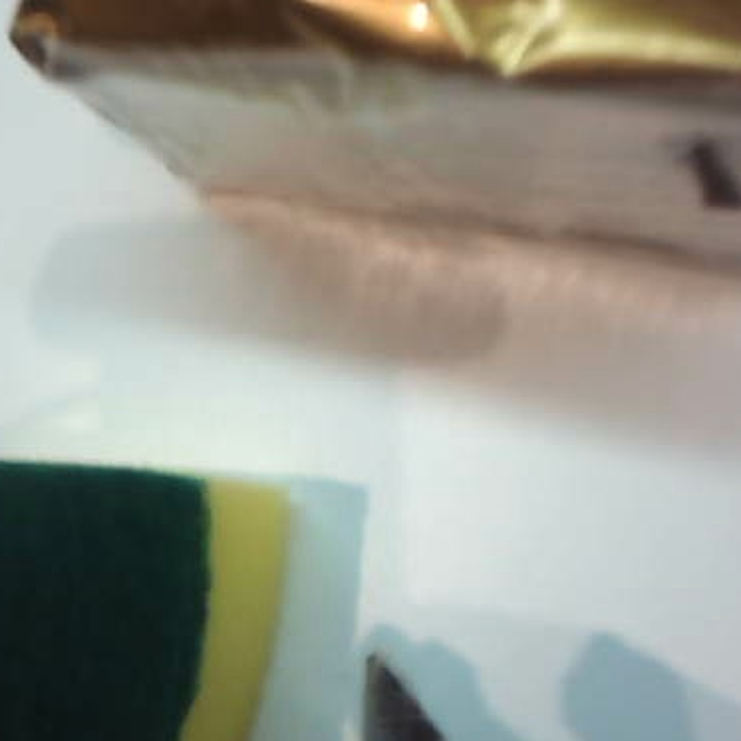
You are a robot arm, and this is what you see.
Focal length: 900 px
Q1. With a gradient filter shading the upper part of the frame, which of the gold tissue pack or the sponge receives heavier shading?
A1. the gold tissue pack

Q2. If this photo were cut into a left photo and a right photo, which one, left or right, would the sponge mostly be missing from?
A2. right

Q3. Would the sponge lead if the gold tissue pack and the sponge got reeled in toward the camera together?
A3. no

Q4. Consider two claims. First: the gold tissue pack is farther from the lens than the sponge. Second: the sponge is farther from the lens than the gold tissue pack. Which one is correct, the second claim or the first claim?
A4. the second claim

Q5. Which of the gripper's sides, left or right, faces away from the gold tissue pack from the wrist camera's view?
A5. left

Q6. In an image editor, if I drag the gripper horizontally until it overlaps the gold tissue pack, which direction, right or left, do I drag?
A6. right

